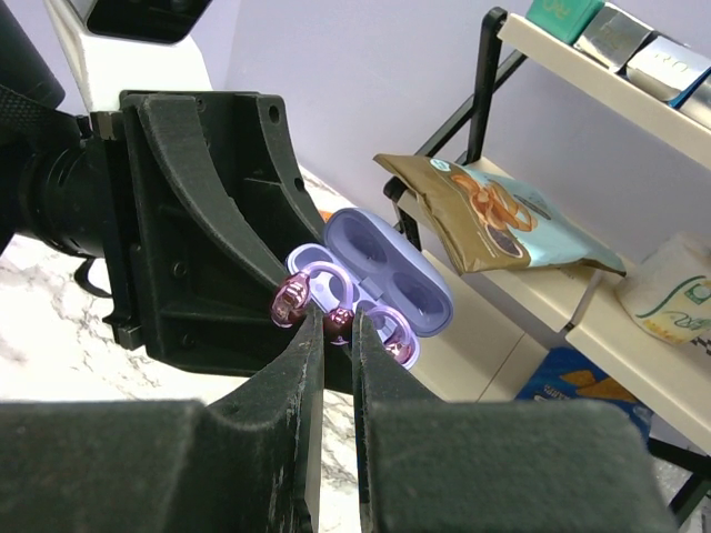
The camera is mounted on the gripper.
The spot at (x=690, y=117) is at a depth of 34.5cm.
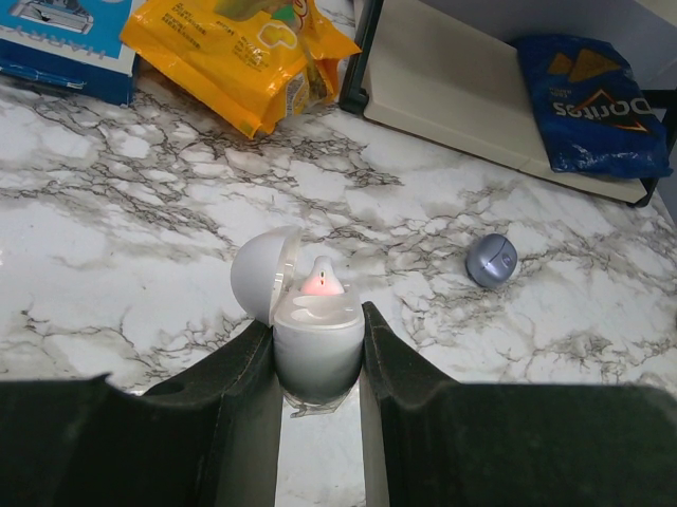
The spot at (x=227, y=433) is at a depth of 6.3cm.
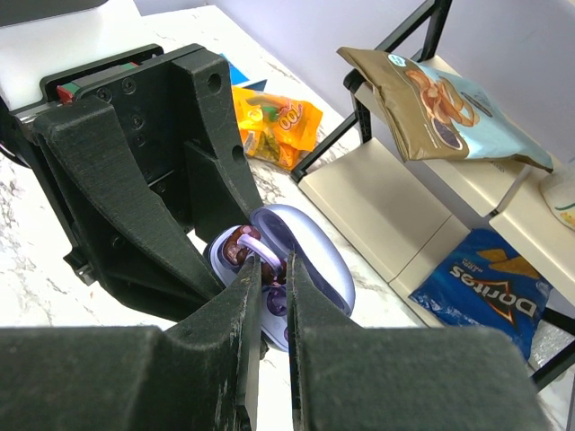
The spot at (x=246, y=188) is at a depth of 16.2cm.
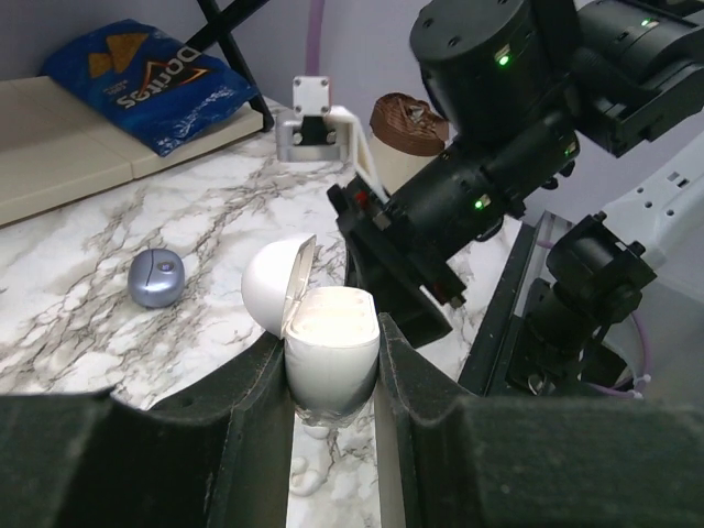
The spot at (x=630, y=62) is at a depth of 22.4cm.
